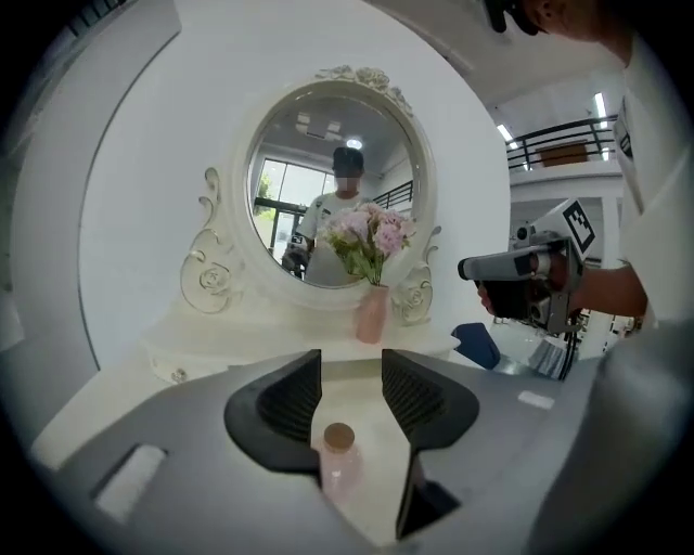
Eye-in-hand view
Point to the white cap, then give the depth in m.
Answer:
I don't see any white cap in this image.
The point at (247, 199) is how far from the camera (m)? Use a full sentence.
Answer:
From the viewpoint of this photo, the point at (247, 199) is 0.29 m away.
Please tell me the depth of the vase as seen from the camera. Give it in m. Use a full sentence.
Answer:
The distance between the lens and the vase is 0.35 m.
